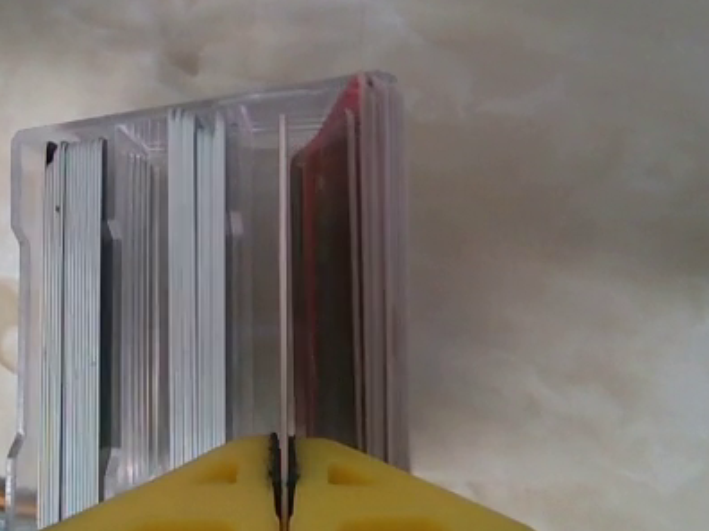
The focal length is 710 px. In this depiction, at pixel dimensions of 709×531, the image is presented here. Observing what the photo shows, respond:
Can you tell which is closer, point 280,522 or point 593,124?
point 280,522

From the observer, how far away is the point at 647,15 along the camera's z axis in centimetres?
17.1

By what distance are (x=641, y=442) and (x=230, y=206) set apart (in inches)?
4.40

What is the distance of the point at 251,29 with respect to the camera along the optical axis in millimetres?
197

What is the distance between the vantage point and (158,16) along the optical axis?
0.205 metres

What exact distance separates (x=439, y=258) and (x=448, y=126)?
0.034 metres

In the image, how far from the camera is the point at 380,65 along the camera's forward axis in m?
0.187

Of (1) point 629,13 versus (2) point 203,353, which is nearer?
(2) point 203,353

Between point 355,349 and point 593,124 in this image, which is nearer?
point 355,349

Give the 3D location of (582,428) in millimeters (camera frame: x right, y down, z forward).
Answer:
(53, 38, 175)

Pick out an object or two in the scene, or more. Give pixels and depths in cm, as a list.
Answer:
- box (212, 276): 12.5 cm

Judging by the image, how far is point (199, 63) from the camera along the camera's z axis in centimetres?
20.1

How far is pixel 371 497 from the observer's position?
0.076 m

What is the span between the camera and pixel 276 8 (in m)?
0.195

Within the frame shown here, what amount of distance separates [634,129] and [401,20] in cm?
6.4

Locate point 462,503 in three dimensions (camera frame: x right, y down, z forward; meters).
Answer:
(0.011, 0.024, 0.076)

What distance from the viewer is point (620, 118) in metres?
0.173

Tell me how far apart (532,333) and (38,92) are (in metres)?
0.167
